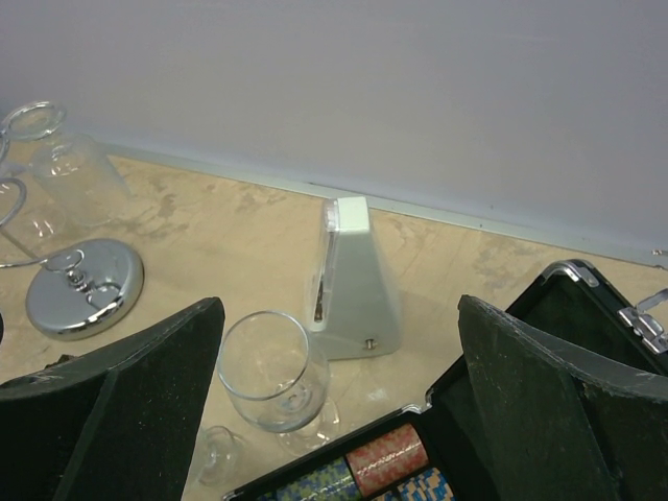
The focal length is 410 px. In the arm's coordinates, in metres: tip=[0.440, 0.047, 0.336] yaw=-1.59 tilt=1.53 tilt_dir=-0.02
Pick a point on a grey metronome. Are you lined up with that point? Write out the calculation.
Grey metronome: pixel (349, 278)
Going straight down, the gripper lands at: (364, 461)
Offset right in the image ≈ -0.005 m
Offset up in the image ≈ 0.124 m
Image right, in the arm's axes = (cos(yaw), sin(yaw)) = (cos(-1.59), sin(-1.59)) = (-0.019, -1.000)
Image up, in the arm's axes = (-sin(yaw), cos(yaw)) = (1.000, -0.019)
Move = offset right × image right + offset up × image up = -0.005 × (-0.019, -1.000) + 0.124 × (1.000, -0.019) = (0.124, 0.003) m
Target = tip + move = (0.440, 0.047) + (0.124, 0.003) = (0.564, 0.050) m
Length of the move = √(0.124² + 0.003²) = 0.124 m
Lined up (within 0.02 m)? 0.124 ≥ 0.02, so no
